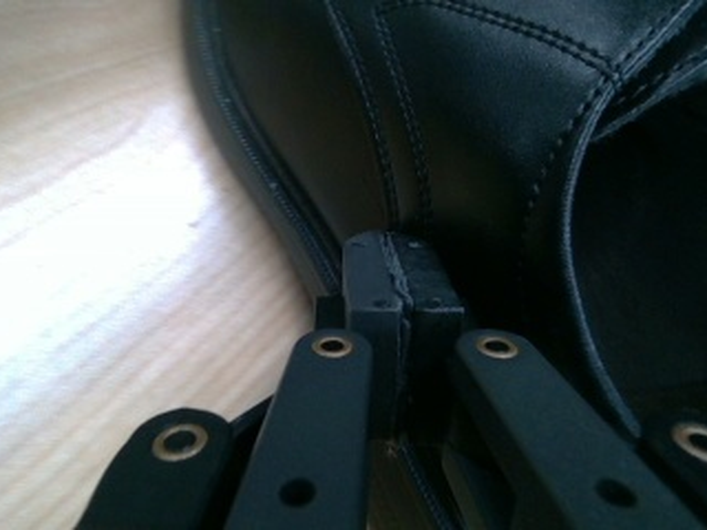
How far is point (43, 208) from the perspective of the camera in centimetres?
12.1

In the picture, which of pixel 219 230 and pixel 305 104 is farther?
pixel 219 230

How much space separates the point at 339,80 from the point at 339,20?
0.039ft

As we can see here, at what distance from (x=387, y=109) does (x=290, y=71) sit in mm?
34

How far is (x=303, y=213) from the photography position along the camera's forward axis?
0.457 feet

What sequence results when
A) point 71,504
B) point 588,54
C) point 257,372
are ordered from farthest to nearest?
point 257,372 > point 71,504 > point 588,54

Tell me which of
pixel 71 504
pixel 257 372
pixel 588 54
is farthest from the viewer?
pixel 257 372

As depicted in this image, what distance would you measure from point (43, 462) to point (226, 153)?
96 millimetres

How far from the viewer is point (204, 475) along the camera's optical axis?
53mm

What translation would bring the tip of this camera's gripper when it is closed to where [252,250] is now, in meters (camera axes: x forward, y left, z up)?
(0.032, 0.037, 0.011)

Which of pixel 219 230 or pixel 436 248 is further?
pixel 219 230

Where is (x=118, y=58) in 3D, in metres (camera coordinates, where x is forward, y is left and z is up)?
(0.142, 0.072, 0.063)

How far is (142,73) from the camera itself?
5.70 inches

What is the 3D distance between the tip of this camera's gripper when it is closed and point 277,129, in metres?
0.06

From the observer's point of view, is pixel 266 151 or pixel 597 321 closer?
pixel 597 321

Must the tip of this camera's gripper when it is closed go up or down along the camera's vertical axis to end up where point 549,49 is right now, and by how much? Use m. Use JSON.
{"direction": "up", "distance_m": 0.045}

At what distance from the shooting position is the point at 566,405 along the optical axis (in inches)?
2.51

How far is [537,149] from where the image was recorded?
0.09 m

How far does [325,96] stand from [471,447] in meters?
0.08

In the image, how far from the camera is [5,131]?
12.2cm

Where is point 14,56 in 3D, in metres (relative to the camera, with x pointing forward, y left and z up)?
(0.128, 0.095, 0.058)

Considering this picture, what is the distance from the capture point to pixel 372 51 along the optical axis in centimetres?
9.7

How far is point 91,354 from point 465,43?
0.363 ft

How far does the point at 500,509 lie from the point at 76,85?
0.15 m

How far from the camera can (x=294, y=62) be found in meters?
0.12

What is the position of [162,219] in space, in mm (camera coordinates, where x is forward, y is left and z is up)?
(135, 55, 13)

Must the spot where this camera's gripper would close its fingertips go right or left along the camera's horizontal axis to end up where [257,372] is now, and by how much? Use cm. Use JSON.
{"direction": "left", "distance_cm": 3.3}
